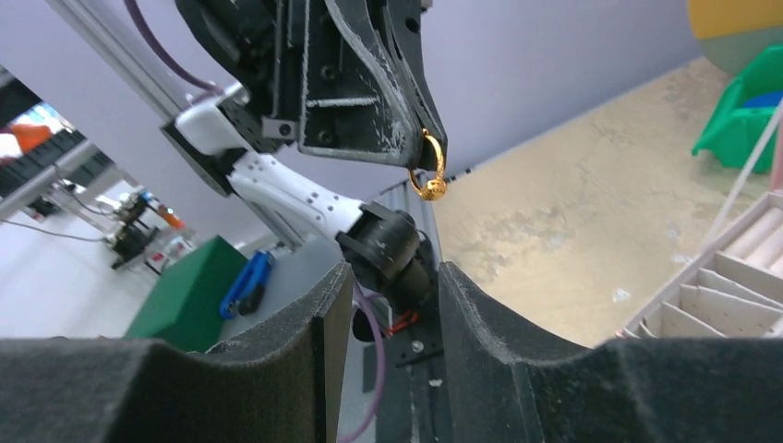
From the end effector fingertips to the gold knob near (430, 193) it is 3.3 centimeters.
